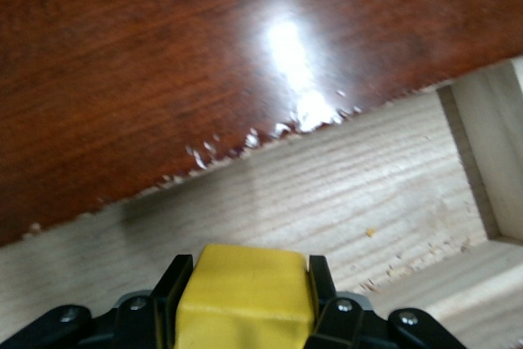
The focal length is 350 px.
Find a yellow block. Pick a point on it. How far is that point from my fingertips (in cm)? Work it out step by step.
Where the fingertips would meet: pixel (252, 275), depth ~ 16.4 cm
Yellow block: pixel (246, 309), depth ~ 12.0 cm
Forward = object depth - fingertip depth = 12.0 - 16.4 = -4.4 cm
Right of the fingertips ~ 0.1 cm
Down from the fingertips ~ -0.4 cm
Total distance = sqrt(forward**2 + right**2 + down**2) = sqrt((-4.4)**2 + 0.1**2 + (-0.4)**2) = 4.4 cm
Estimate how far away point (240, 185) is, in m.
0.201
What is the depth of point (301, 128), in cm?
11.9
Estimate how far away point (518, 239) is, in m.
0.204
